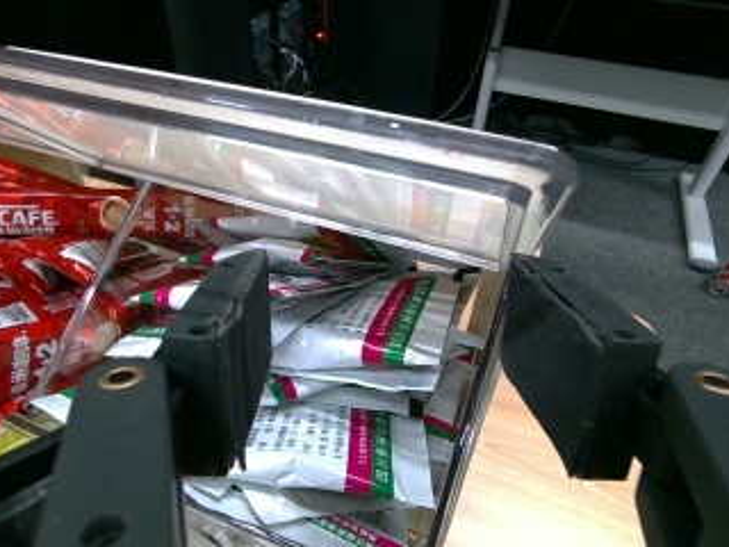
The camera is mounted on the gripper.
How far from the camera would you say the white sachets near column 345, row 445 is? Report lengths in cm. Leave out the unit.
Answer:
15.2
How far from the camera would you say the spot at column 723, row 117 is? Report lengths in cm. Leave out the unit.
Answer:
153.0
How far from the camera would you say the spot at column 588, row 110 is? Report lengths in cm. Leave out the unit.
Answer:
194.8
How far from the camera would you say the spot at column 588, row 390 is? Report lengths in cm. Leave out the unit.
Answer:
7.5
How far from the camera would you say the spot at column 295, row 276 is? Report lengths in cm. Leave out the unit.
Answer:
18.0
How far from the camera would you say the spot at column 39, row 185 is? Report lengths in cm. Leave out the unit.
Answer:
20.1
